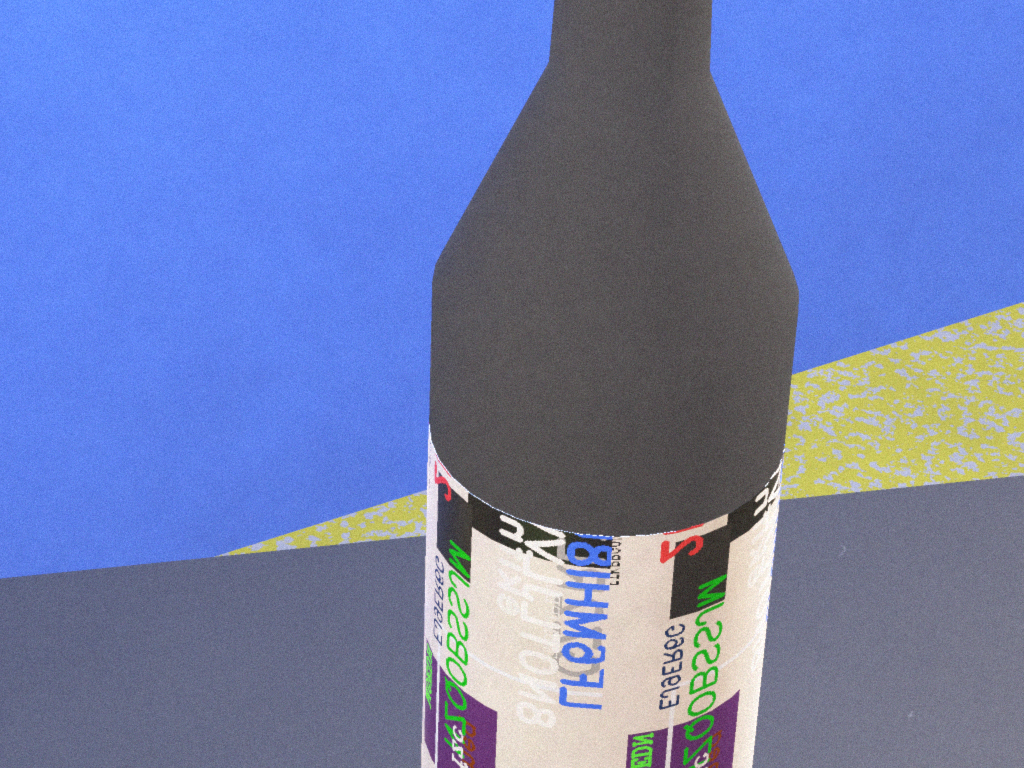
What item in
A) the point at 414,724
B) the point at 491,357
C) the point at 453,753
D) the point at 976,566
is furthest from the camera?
the point at 976,566

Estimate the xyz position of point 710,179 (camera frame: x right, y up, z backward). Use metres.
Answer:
(0.039, 0.040, -0.615)

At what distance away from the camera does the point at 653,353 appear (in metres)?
0.62

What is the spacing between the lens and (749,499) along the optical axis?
0.65 m

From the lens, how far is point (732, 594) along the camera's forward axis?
2.169ft

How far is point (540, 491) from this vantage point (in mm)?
635

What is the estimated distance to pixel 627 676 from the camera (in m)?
0.66

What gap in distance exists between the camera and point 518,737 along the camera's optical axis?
675 millimetres

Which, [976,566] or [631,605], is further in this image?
[976,566]

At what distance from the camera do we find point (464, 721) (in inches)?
26.92

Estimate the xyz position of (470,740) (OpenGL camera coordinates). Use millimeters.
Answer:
(-9, -78, -685)

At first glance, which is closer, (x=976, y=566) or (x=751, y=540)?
(x=751, y=540)

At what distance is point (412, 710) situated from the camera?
2.686 ft

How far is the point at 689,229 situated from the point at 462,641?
113 millimetres

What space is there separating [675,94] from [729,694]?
144 mm

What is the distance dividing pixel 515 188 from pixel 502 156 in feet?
0.04

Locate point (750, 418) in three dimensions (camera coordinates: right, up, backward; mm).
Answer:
(48, -7, -635)

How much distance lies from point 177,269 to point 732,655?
536 millimetres

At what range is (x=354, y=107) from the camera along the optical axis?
3.846ft

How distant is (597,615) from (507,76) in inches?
22.72

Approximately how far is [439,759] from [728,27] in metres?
0.60

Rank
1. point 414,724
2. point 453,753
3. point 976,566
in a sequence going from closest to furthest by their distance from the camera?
point 453,753
point 414,724
point 976,566
